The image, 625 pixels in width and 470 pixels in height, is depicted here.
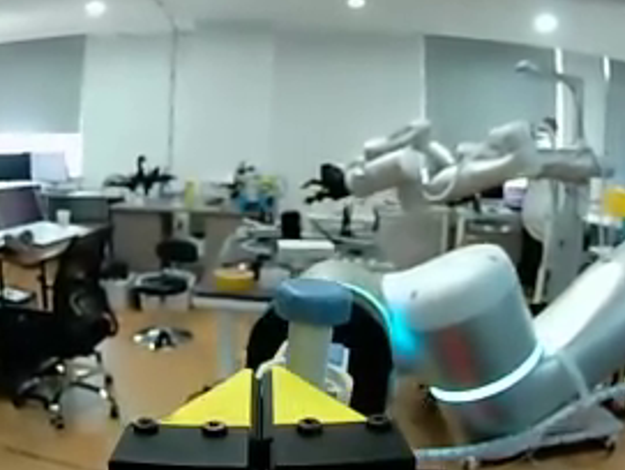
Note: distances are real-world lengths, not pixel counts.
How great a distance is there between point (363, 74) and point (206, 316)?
2.841m

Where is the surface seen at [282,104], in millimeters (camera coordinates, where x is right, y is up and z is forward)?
(-284, 1282, 4712)

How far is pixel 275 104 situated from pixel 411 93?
4.544 ft

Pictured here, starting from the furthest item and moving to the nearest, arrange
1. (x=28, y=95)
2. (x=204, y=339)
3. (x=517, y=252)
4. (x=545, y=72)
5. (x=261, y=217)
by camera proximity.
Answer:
1. (x=28, y=95)
2. (x=517, y=252)
3. (x=261, y=217)
4. (x=204, y=339)
5. (x=545, y=72)

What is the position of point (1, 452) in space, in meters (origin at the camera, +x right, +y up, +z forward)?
(-1.181, -0.894, 1.500)

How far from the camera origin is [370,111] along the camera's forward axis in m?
4.754

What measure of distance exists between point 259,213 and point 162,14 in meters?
2.177

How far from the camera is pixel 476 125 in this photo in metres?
4.847

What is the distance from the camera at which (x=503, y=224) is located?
4000 mm

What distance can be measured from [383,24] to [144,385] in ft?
12.778

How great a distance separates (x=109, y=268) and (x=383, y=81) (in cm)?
314.9

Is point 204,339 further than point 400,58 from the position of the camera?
No

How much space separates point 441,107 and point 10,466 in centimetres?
472.8

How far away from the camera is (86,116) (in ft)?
15.249

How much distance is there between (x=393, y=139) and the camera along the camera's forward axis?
94.66 inches

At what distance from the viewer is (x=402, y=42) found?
15.355 feet

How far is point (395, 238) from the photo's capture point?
4.684m

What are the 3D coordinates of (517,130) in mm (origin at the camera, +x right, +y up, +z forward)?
(618, 299, 1350)

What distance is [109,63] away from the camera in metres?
4.581

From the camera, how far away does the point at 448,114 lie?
4.837 m

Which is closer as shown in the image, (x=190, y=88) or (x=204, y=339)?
(x=204, y=339)

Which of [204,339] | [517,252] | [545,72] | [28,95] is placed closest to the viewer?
[545,72]
